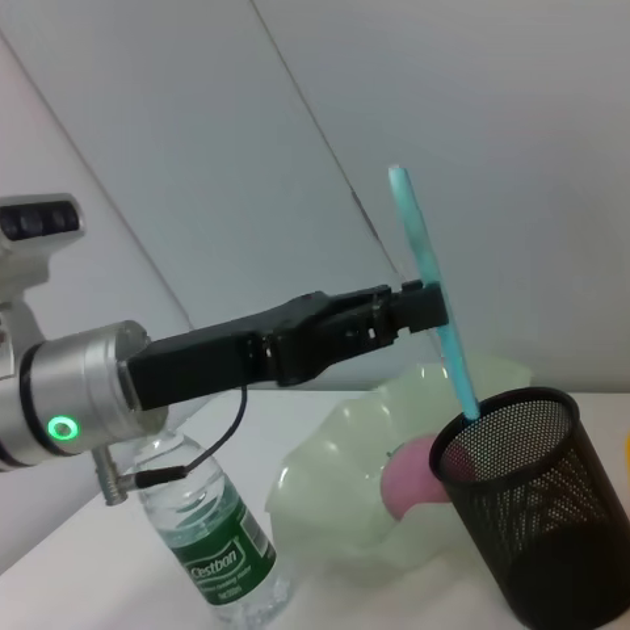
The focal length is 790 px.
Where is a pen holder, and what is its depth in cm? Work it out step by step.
Pixel: (520, 473)
Endpoints: (479, 549), (607, 476)
Size in pixels = √((607 - 479)² + (549 - 476)²) = 147 px
Actual size ≈ 7.5 cm
Depth = focal length · actual size / size in pixels = 790 · 7.5 / 147 = 40.3 cm
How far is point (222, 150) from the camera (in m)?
0.775
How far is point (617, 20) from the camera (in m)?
0.447
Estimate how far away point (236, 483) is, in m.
0.783
